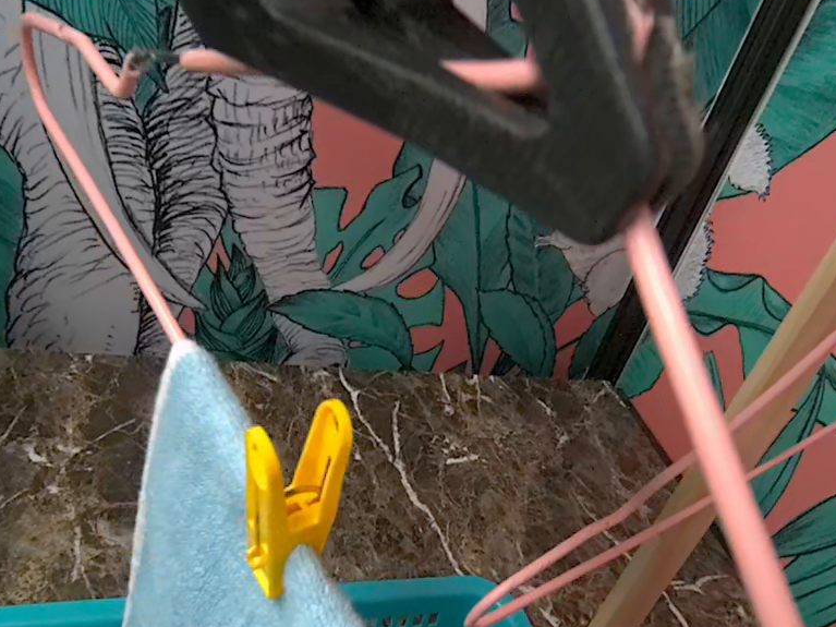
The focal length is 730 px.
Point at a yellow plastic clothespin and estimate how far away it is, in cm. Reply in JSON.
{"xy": [287, 515], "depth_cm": 17.5}
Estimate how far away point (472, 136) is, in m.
0.099
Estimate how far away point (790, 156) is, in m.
0.719
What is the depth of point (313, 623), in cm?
17.3
